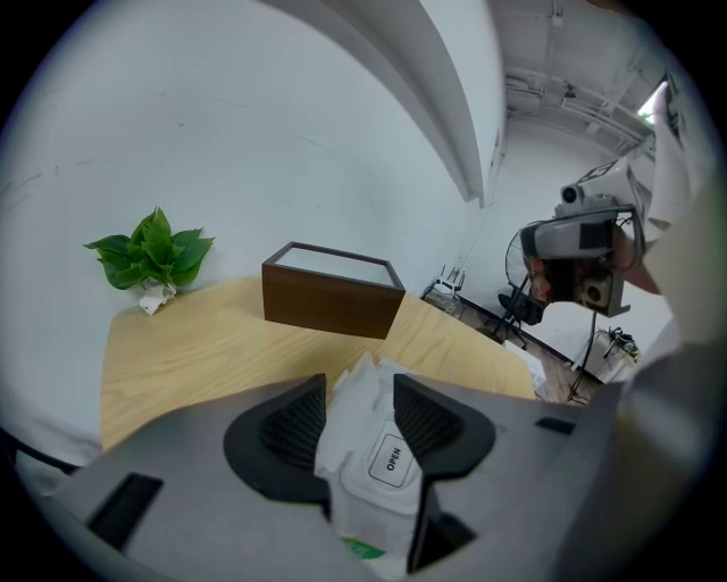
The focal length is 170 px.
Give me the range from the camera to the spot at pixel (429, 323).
36.9 centimeters

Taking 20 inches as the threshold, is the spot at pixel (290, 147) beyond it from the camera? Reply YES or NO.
NO

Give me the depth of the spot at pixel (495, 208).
200.4 centimeters

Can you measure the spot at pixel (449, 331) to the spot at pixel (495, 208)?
271.4 centimeters

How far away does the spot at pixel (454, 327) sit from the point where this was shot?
37.4 centimeters

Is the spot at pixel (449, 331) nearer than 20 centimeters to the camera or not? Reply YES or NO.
NO

